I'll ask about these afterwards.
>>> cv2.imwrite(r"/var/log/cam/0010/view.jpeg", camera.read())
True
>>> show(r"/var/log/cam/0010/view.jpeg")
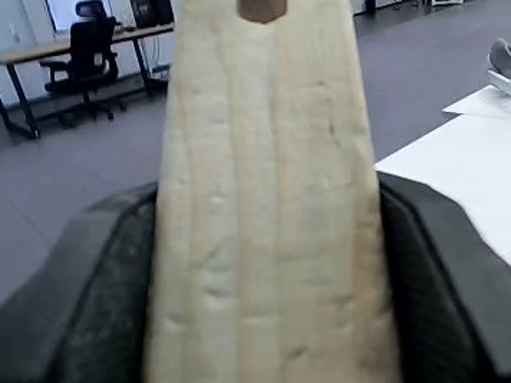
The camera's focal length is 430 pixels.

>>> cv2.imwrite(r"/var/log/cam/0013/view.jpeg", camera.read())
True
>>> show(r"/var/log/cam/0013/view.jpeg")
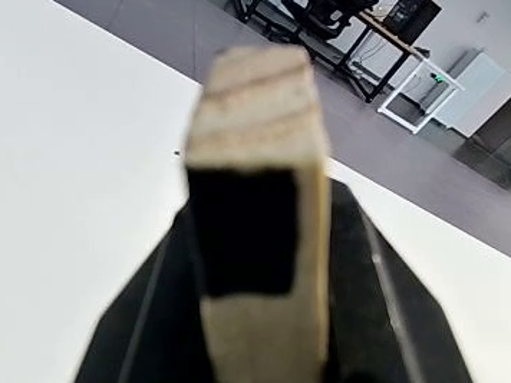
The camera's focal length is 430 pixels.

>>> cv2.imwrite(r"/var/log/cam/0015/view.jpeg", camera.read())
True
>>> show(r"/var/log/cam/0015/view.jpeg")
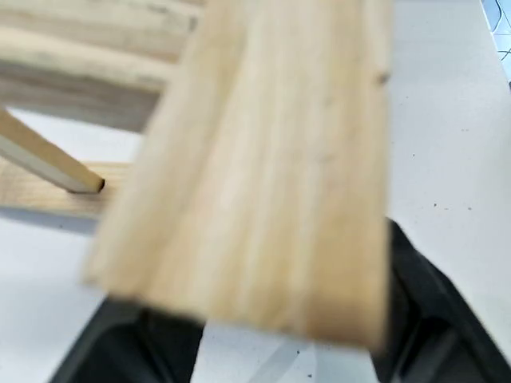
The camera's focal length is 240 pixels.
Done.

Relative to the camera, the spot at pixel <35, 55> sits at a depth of 59 mm.
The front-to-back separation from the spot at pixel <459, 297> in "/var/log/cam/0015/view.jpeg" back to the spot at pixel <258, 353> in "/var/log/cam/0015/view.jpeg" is 49 mm.
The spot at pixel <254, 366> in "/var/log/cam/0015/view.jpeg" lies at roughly 106 mm from the camera.
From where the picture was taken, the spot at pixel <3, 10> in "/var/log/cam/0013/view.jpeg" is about 341 mm away.
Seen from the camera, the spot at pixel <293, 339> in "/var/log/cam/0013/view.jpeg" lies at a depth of 58 mm.
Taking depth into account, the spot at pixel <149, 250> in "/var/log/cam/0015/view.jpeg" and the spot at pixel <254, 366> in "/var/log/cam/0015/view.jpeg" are 82 mm apart.
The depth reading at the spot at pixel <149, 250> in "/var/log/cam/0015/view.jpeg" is 56 mm.
